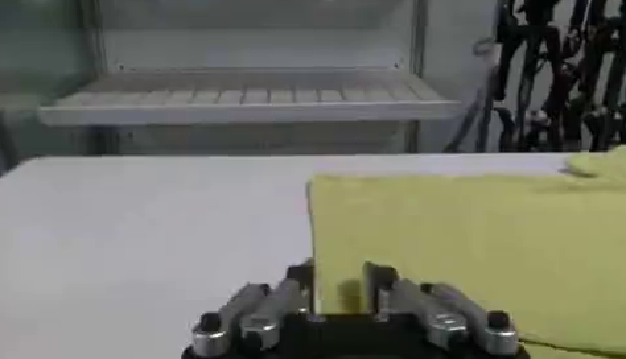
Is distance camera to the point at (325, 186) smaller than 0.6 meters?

Yes.

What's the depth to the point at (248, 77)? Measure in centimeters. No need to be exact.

116 centimeters.

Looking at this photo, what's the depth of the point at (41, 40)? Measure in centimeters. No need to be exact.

93 centimeters.

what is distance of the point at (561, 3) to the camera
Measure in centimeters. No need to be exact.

101 centimeters.

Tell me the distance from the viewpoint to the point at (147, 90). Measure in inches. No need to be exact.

41 inches.

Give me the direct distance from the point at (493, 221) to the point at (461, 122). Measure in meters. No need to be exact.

0.64 meters.

